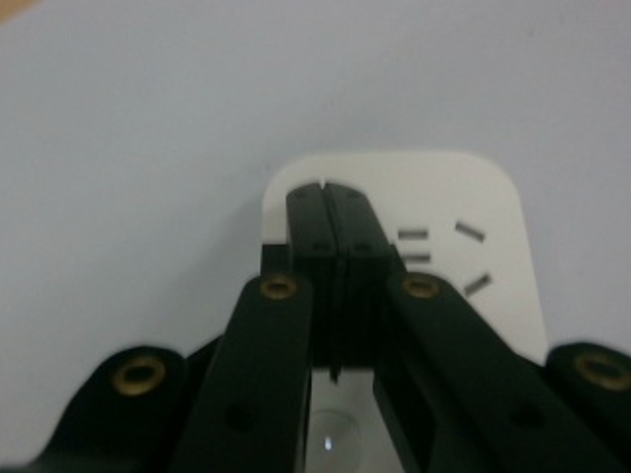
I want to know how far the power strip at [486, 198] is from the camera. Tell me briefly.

The power strip at [486, 198] sits 11.6 centimetres from the camera.

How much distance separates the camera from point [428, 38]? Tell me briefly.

In this image, the depth of point [428, 38] is roughly 17.6 centimetres.

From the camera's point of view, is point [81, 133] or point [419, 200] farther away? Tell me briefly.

Of point [419, 200] and point [81, 133], the one with the larger depth is point [81, 133].

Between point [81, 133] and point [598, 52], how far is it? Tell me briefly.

distance from point [598, 52] to point [81, 133] is roughly 20.4 centimetres

